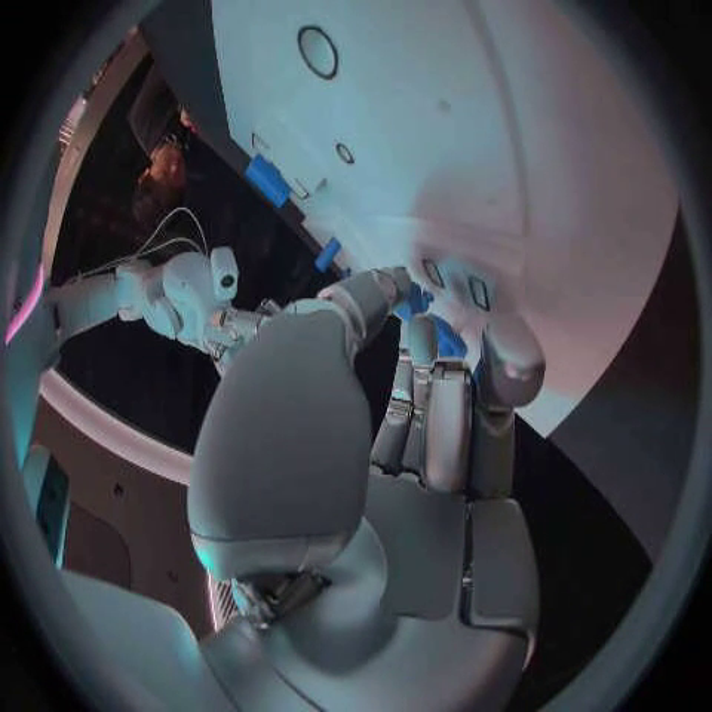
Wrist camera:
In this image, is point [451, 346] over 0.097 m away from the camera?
yes
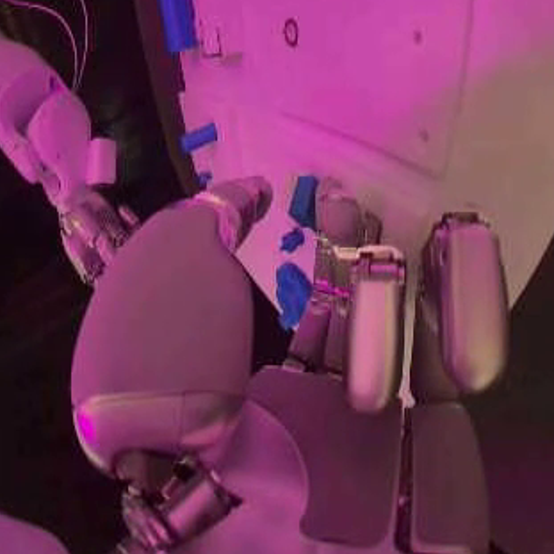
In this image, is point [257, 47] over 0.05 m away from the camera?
yes
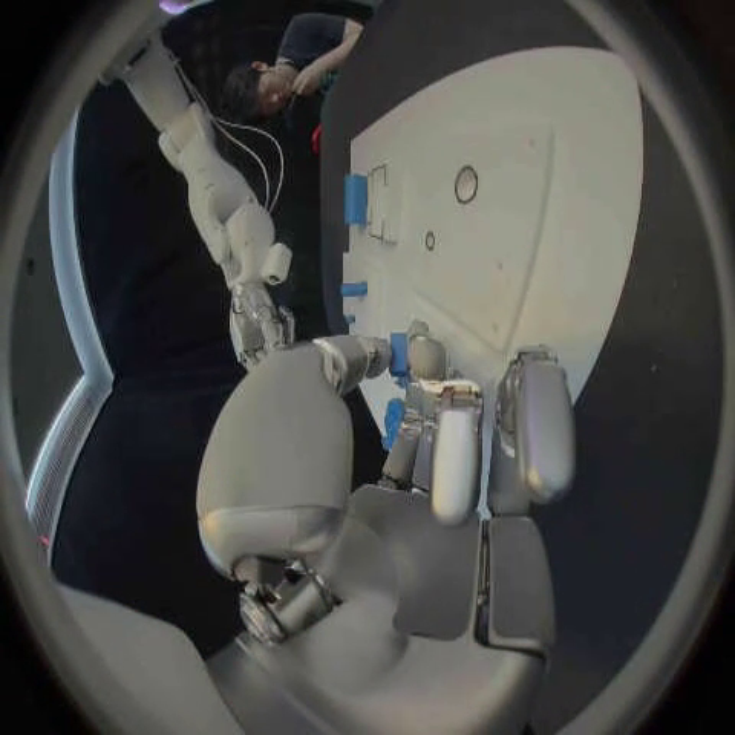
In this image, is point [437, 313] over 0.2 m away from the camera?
no
